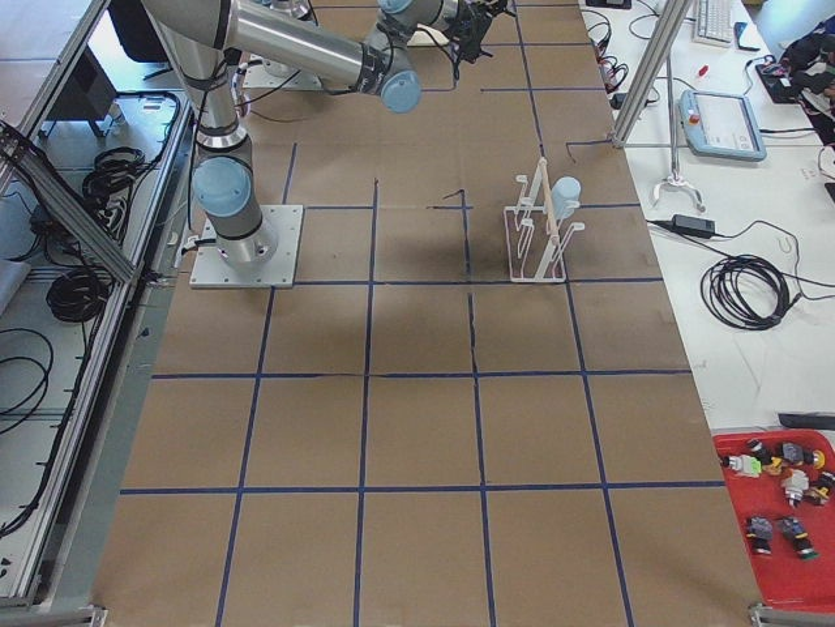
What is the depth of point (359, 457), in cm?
97.6
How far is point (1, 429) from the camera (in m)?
1.668
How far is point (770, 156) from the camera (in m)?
1.480
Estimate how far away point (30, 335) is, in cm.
185.7
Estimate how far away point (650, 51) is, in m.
1.170
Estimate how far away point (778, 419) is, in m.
1.069
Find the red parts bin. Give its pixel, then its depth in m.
(780, 482), 1.000 m
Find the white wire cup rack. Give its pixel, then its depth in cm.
(535, 251), 121.0 cm
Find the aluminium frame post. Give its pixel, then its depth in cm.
(643, 79), 121.4 cm
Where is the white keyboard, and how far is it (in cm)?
(715, 28), 176.6 cm
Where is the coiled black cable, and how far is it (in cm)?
(745, 291), 124.4 cm
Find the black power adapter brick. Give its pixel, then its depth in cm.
(692, 225), 133.0 cm
